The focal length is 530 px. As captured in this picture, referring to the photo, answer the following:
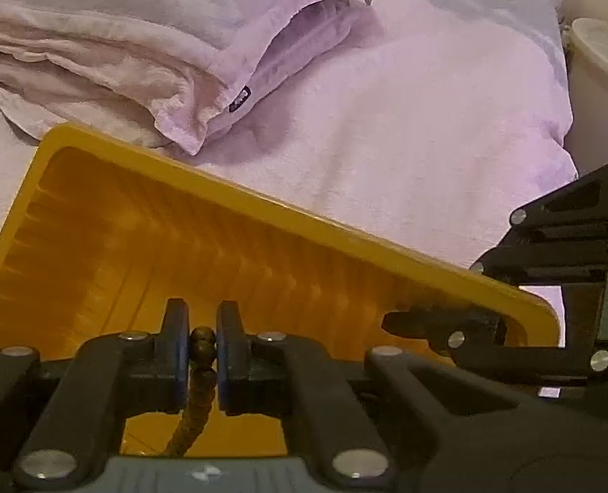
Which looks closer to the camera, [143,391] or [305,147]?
[143,391]

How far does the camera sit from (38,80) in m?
0.51

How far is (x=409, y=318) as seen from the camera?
23.0 cm

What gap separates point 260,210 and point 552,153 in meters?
0.54

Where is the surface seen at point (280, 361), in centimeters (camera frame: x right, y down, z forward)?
(-0.4, 2.3, 10.4)

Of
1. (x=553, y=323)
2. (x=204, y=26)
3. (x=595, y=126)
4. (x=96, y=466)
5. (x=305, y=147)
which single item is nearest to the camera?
(x=96, y=466)

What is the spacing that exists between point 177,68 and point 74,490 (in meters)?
0.43

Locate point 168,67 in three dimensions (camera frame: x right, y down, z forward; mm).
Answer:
(-118, -160, 441)

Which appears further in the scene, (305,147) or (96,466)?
(305,147)

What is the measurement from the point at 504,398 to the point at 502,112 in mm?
658

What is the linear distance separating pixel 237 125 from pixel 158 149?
0.10 m

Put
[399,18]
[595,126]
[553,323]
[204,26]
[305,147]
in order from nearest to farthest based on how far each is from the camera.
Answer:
[553,323] → [204,26] → [305,147] → [399,18] → [595,126]

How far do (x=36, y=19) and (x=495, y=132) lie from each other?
1.822ft

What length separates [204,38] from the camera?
0.44 meters

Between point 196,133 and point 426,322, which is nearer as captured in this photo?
point 426,322

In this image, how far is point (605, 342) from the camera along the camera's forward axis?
0.15 metres

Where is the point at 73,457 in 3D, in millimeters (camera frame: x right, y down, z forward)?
(-28, 28, 60)

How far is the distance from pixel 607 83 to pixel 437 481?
123.7 centimetres

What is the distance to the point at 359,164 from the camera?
54.9cm

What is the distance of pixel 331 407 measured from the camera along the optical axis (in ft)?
0.26

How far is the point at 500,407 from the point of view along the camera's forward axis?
8.1 centimetres

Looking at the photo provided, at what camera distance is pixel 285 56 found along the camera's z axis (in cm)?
62.8

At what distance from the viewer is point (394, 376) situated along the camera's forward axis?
89 mm
